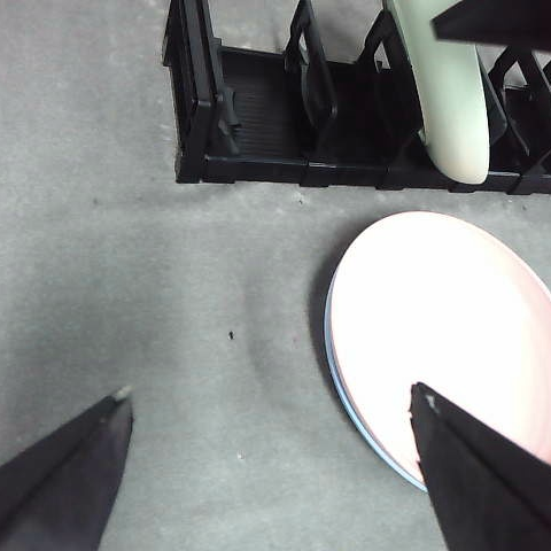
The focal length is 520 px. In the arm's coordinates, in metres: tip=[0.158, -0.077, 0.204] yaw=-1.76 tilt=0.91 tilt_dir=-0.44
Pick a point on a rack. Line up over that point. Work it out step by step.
Rack: pixel (264, 114)
Spot straight below the gripper: (170, 498)
Offset right in the image ≈ 0.045 m
Offset up in the image ≈ 0.271 m
Image right, in the arm's axes = (cos(yaw), sin(yaw)) = (cos(-1.76), sin(-1.76)) = (-0.188, -0.982)
Image up, in the arm's axes = (-sin(yaw), cos(yaw)) = (0.982, -0.188)
Move = offset right * image right + offset up * image up = 0.045 * (-0.188, -0.982) + 0.271 * (0.982, -0.188) = (0.258, -0.095) m
New position = tip + move = (0.158, -0.077) + (0.258, -0.095) = (0.416, -0.172) m
Distance to move = sqrt(0.258^2 + (-0.095)^2) = 0.275 m
Lined up already (within 0.02 m)? 0.275 >= 0.02, so no
